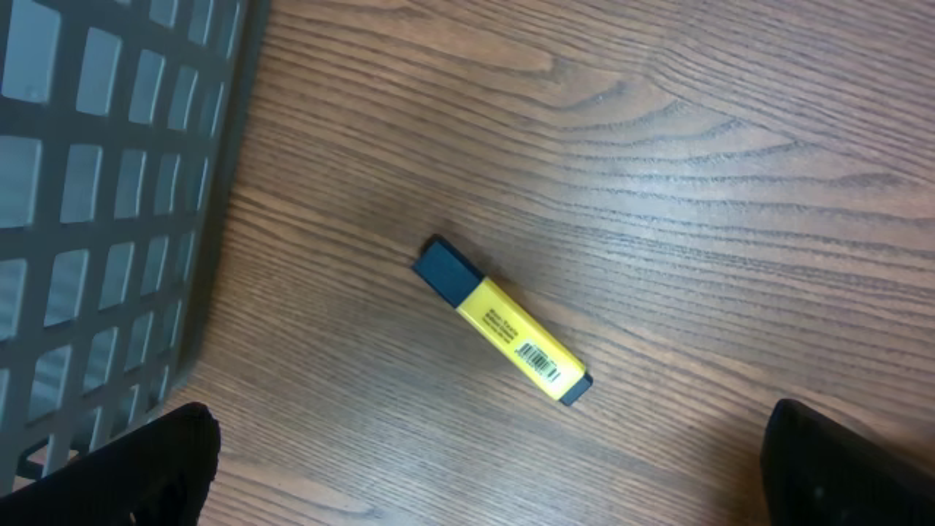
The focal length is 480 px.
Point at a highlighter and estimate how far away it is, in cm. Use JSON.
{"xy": [557, 371], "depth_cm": 25.4}
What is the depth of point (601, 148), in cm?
25.2
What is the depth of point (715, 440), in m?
0.266
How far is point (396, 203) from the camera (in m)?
0.266
